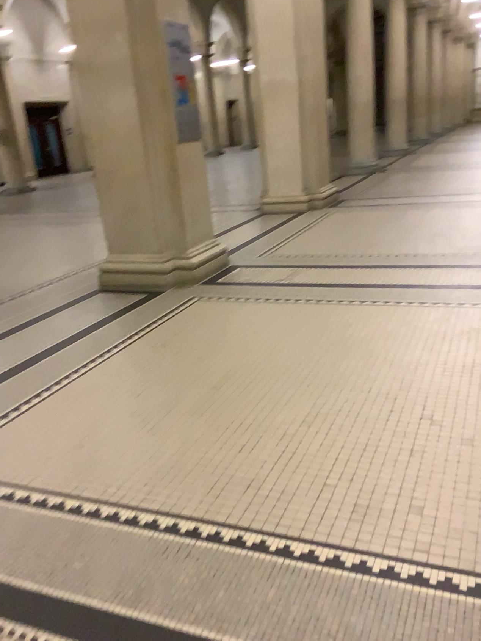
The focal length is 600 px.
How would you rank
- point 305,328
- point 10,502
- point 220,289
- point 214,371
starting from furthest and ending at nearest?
point 220,289 > point 305,328 > point 214,371 > point 10,502

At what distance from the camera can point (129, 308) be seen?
465 centimetres

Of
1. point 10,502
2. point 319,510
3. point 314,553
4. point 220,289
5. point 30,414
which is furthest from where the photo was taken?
point 220,289

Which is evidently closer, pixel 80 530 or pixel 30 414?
pixel 80 530

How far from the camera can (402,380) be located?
2.97 m

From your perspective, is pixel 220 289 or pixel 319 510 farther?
pixel 220 289

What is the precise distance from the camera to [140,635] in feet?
5.27

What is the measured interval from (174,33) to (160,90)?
496 mm

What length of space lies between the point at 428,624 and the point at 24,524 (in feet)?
4.55

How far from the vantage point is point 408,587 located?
1.67 meters

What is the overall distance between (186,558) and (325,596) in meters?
0.46

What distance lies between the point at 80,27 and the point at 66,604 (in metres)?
4.29

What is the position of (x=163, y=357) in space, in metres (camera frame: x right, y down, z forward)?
(-0.46, 0.22, 3.60)

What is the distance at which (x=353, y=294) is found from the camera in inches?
176

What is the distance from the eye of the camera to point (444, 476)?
2157 mm

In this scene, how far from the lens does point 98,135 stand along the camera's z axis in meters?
4.87

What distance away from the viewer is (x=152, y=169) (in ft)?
16.3

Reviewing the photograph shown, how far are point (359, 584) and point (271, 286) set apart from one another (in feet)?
10.9

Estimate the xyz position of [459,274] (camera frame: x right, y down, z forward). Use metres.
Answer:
(1.68, -0.35, 4.60)

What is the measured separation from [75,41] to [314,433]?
12.4 feet

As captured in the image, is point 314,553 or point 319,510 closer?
point 314,553

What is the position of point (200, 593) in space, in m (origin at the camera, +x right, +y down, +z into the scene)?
(-0.12, 0.79, 1.73)

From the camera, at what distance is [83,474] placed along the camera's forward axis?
7.94 ft
